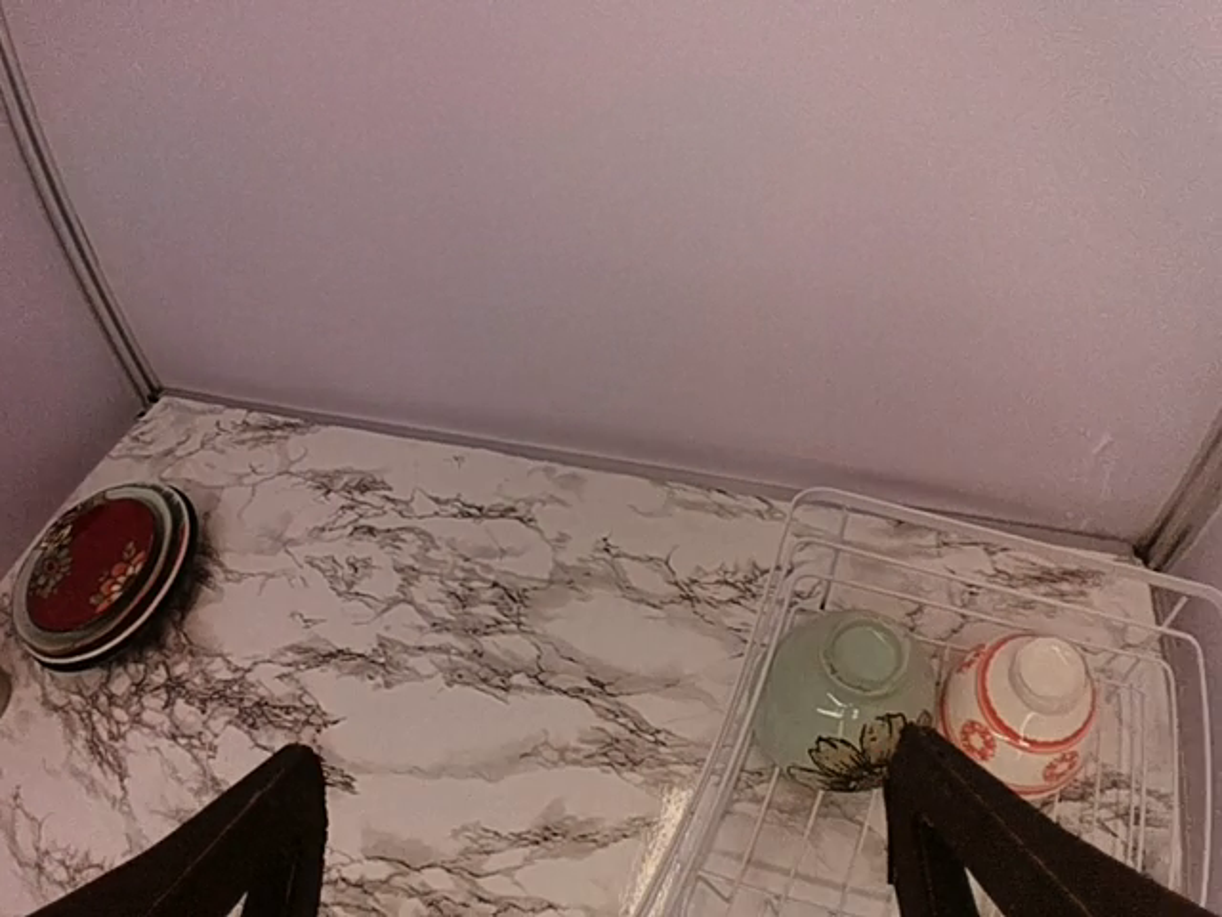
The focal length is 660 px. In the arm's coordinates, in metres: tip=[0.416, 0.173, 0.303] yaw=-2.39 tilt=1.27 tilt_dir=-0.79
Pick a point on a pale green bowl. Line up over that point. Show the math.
Pale green bowl: pixel (850, 677)
Spot straight below the gripper: below the picture
Error right in the picture ≈ 0.118 m
Error up in the picture ≈ 0.117 m
Picture right, in the arm's axes = (cos(yaw), sin(yaw)) = (cos(-2.39), sin(-2.39)) = (-0.731, -0.683)
Picture up, in the arm's axes = (-sin(yaw), cos(yaw)) = (0.683, -0.731)
Move = error right · picture right + error up · picture up = 0.118 · (-0.731, -0.683) + 0.117 · (0.683, -0.731) = (-0.006, -0.166) m
Goal = tip + move = (0.416, 0.173) + (-0.006, -0.166) = (0.410, 0.007) m
Distance to move = √((-0.006)² + (-0.166)²) = 0.166 m
Lined up before moving (within 0.02 m)? 0.166 ≥ 0.02, so no
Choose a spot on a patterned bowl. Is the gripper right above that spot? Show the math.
Patterned bowl: pixel (1016, 707)
Spot straight below the gripper: below the picture
Error right in the picture ≈ 0.216 m
Error up in the picture ≈ 0.085 m
Picture right, in the arm's axes = (cos(yaw), sin(yaw)) = (cos(-2.39), sin(-2.39)) = (-0.731, -0.683)
Picture up, in the arm's axes = (-sin(yaw), cos(yaw)) = (0.683, -0.731)
Move = error right · picture right + error up · picture up = 0.216 · (-0.731, -0.683) + 0.085 · (0.683, -0.731) = (-0.100, -0.210) m
Goal = tip + move = (0.416, 0.173) + (-0.100, -0.210) = (0.316, -0.037) m
Distance to move = √((-0.100)² + (-0.210)²) = 0.233 m
Lined up (within 0.02 m)? 0.233 ≥ 0.02, so no
